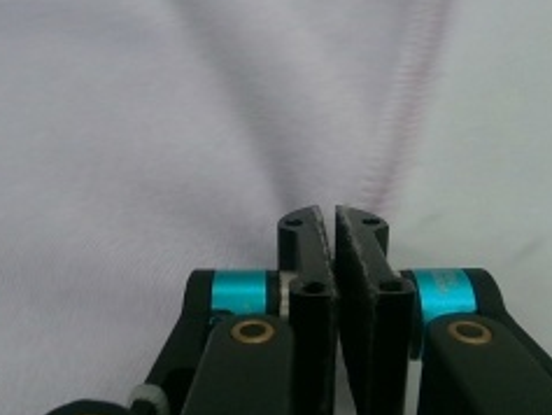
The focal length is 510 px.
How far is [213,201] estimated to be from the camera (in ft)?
0.43

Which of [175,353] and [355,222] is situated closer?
[175,353]

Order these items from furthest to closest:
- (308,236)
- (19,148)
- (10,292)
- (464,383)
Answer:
(19,148)
(10,292)
(308,236)
(464,383)

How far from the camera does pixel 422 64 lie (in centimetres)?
14.7

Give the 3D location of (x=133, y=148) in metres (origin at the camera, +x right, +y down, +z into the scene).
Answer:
(-0.040, -0.016, 0.142)

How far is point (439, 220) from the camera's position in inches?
4.73

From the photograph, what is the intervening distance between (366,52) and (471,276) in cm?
9.1

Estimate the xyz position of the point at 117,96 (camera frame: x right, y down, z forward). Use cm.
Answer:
(-4.7, -3.3, 15.3)

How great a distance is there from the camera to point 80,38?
0.17 metres

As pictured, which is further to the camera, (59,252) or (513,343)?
(59,252)

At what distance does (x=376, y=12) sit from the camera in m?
0.16

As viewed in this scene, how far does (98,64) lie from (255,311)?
0.378ft

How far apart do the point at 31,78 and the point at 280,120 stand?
0.267 ft

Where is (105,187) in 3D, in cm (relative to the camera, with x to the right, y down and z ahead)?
(-4.6, -0.5, 13.6)

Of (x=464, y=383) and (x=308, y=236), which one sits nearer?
(x=464, y=383)

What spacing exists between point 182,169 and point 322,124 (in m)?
0.04

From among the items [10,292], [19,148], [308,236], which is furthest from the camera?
[19,148]

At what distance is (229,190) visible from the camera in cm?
13.2

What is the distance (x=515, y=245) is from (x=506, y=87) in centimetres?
4.8

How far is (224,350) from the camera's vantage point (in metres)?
0.06

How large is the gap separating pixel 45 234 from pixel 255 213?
0.06 metres

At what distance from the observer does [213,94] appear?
150mm

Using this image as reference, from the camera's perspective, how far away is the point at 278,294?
3.15 inches
